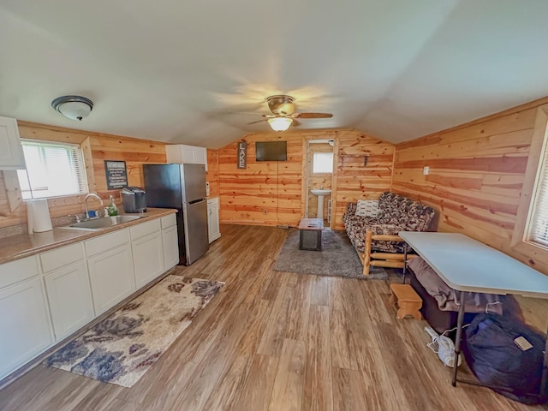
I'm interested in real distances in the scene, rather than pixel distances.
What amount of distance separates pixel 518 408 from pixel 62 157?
4405 mm

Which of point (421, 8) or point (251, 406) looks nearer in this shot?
point (421, 8)

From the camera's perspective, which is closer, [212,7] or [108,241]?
[212,7]

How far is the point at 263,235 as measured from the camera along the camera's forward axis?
503cm

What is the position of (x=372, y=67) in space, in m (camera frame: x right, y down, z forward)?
(0.82, -1.14, 1.90)

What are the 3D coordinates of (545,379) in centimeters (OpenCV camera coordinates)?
(168, 108, 142)

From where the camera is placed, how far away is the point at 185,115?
3.29 m

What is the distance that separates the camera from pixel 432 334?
198 cm

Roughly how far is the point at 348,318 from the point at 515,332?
1.18 meters

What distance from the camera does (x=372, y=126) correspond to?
4.04 m

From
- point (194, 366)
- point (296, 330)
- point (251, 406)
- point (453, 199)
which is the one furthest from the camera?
point (453, 199)

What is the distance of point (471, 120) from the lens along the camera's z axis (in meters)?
2.43

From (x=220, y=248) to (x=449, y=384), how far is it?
3405 millimetres

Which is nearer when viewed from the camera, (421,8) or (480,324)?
(421,8)

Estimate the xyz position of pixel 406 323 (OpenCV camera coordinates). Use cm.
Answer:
(126, 112, 219)

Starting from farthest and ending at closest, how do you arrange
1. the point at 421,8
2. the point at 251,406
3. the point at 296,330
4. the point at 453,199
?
the point at 453,199 > the point at 296,330 > the point at 251,406 > the point at 421,8

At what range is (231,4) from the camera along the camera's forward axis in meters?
1.23

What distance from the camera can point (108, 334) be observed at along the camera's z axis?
6.75 feet

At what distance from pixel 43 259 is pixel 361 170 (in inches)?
200

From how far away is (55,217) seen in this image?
2.40 metres

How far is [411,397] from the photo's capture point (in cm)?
148

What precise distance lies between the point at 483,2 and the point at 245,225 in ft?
17.1

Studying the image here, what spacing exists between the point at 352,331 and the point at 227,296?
1376 mm
